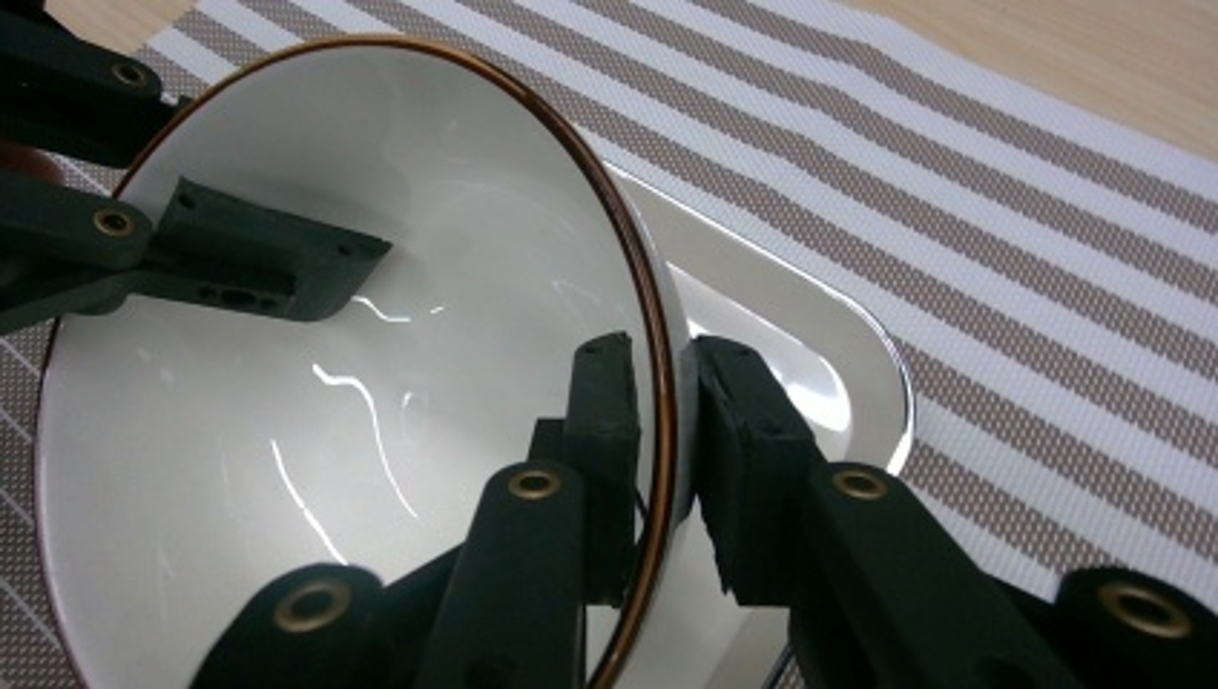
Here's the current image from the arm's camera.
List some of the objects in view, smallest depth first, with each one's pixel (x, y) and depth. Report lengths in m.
white rectangular tray: [834, 360]; 0.163 m
striped placemat: [1044, 271]; 0.176 m

